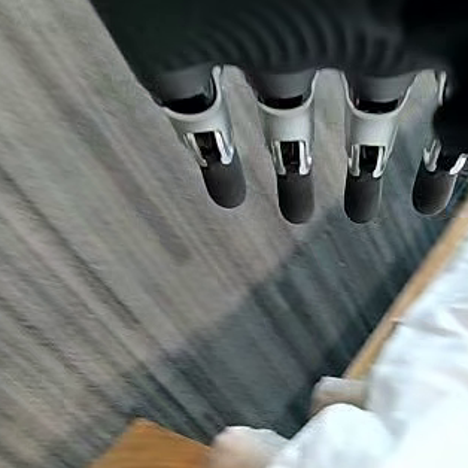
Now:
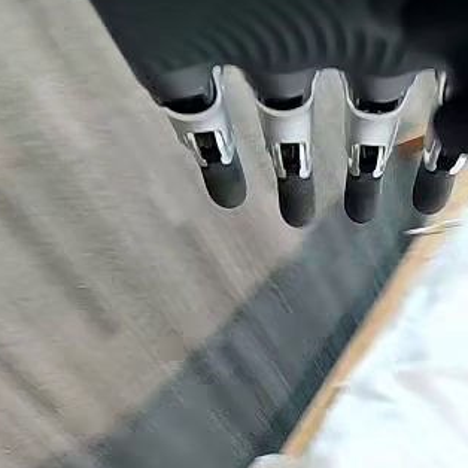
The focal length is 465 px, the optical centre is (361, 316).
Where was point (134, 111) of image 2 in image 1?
hidden
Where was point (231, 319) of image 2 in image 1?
[290, 256]
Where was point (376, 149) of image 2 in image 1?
on the gripper
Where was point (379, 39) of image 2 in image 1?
on the gripper
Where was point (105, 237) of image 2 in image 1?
[178, 165]
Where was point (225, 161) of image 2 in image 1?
on the gripper
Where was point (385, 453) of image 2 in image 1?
[445, 377]
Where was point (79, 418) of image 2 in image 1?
[158, 332]
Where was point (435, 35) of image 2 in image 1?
on the gripper
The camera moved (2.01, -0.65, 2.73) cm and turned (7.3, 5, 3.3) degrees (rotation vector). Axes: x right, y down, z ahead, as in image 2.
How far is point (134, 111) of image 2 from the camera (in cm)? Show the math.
Same point in image 1: hidden, so can't triangulate
Depth by eye ~ 67.7 cm
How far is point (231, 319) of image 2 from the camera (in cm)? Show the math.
Same point in image 1: (290, 256)
Lens distortion: small
Without the rotation = (290, 256) rotated by (-7.3, -5, -3.3) degrees = (247, 320)
Shift in x = 247 - 231 = 16 px
Pixels from centre = 247 - 361 = -114 px
Depth = (focal length * move right - pixels from centre * move ahead) / shift = (465 * 2.01 - (-114) * 2.73) / 16 = (934.65 - (-311.22)) / 16 = 1245.87 / 16 = 77.9 cm
